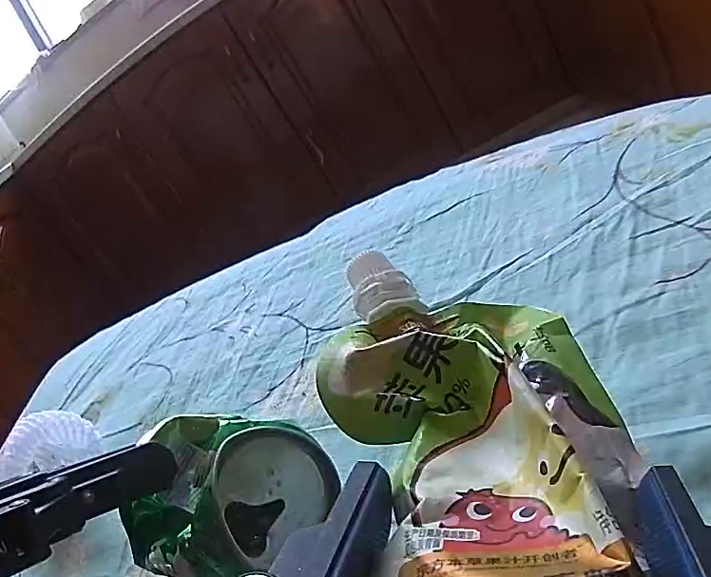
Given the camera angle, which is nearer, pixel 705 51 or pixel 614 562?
pixel 614 562

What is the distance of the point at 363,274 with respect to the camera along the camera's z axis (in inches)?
6.92

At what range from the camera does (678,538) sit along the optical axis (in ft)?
0.251

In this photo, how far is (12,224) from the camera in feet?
4.202

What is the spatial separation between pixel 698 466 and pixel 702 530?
9.1 cm

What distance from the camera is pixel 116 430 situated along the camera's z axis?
1.384 feet

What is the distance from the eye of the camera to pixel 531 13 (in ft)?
4.334

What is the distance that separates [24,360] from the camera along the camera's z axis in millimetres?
1112

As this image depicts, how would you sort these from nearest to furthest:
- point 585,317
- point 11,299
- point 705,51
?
point 585,317
point 705,51
point 11,299

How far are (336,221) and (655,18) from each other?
2.579 feet

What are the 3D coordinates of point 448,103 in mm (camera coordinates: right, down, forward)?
(219, -473, 1429)

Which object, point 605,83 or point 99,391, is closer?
point 99,391

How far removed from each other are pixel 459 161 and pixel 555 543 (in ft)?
4.857

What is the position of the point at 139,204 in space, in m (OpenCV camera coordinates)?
(-0.581, -0.220, 1.468)

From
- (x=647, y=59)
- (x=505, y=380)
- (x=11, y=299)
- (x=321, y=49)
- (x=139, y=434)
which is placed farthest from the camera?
(x=321, y=49)

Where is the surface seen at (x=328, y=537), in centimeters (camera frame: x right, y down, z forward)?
(-0.6, 4.1, 9.3)

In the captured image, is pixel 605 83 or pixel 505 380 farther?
pixel 605 83

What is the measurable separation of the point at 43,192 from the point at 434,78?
107.6cm

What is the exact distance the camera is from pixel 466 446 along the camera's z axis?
12.0 cm

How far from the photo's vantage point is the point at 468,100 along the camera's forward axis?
4.692 ft

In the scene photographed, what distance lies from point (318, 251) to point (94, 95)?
46.96 inches

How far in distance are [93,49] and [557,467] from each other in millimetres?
2053

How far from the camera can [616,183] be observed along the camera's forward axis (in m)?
0.293
